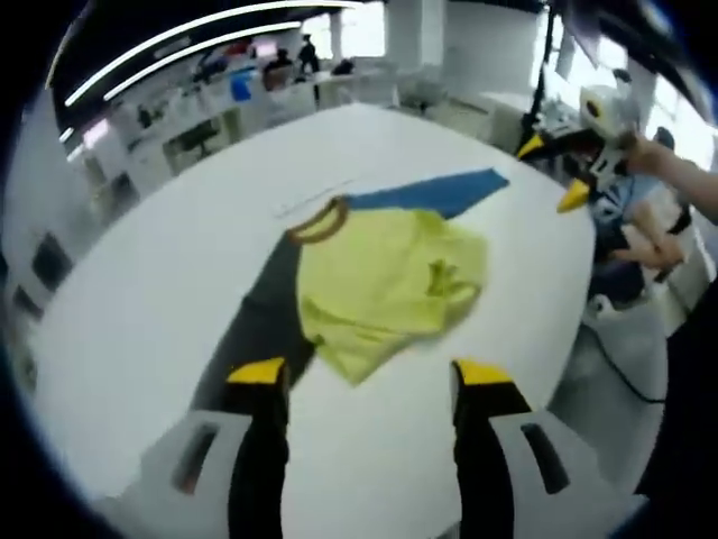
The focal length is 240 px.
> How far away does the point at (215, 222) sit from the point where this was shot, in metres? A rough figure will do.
0.46 metres
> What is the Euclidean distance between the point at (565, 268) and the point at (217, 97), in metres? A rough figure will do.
2.60 metres
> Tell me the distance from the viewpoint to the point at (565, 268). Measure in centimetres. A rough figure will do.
36 centimetres
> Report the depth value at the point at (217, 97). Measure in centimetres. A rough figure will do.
146 centimetres
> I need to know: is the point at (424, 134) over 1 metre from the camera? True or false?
False
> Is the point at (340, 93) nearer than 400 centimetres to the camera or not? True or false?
True
